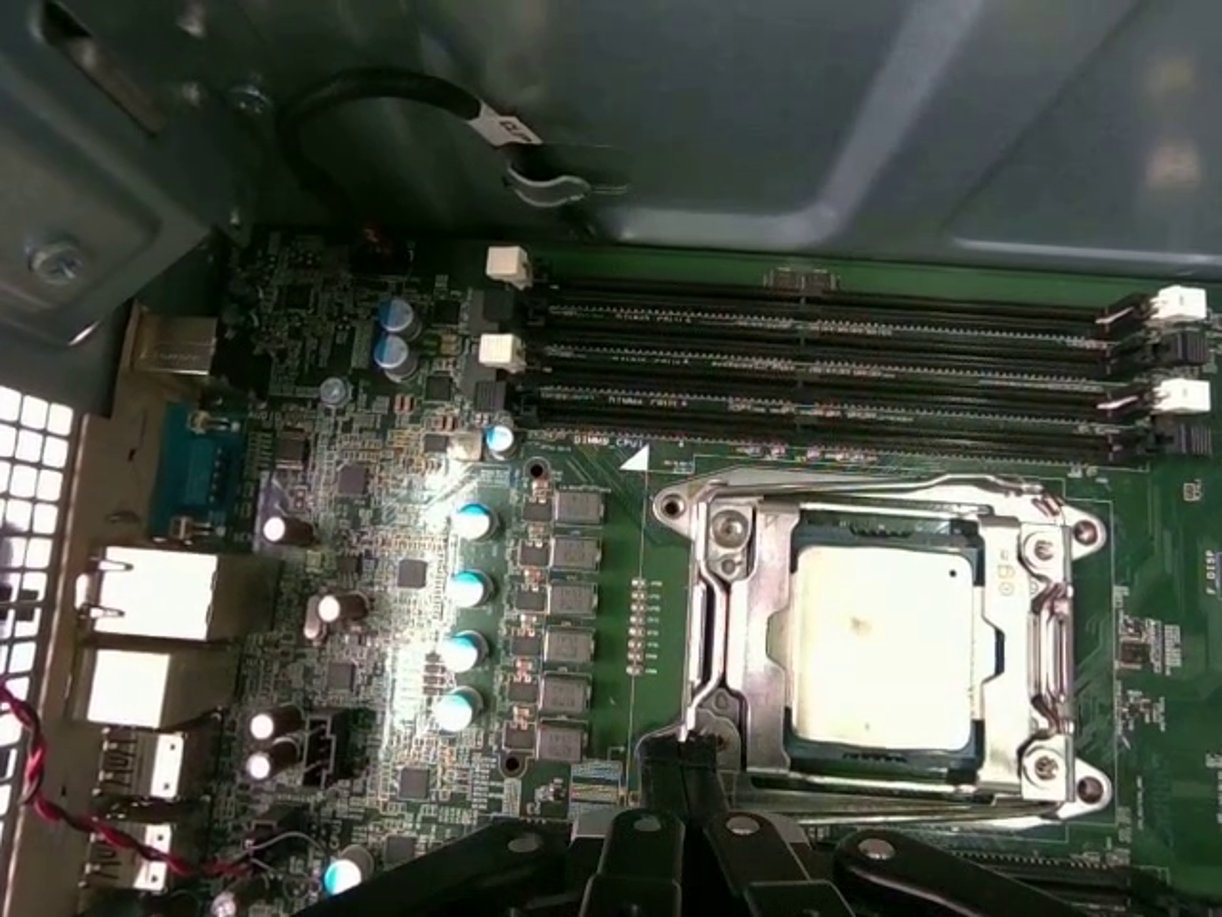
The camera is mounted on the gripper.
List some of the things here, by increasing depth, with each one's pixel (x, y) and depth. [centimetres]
1. black cable: [375, 83]; 12.7 cm
2. blue silver capacitor: [354, 864]; 15.8 cm
3. blue silver capacitor: [459, 709]; 16.2 cm
4. silver CPU processor: [862, 648]; 16.2 cm
5. blue silver capacitor: [461, 652]; 16.3 cm
6. blue silver capacitor: [466, 589]; 16.5 cm
7. blue silver capacitor: [470, 520]; 16.8 cm
8. blue silver capacitor: [499, 440]; 17.0 cm
9. blue silver capacitor: [392, 354]; 17.3 cm
10. black RAM slot: [928, 413]; 17.5 cm
11. blue silver capacitor: [398, 316]; 17.5 cm
12. black RAM slot: [556, 415]; 17.6 cm
13. black RAM slot: [925, 348]; 17.7 cm
14. black RAM slot: [758, 383]; 17.7 cm
15. green computer motherboard: [359, 459]; 17.9 cm
16. black RAM slot: [823, 304]; 17.9 cm

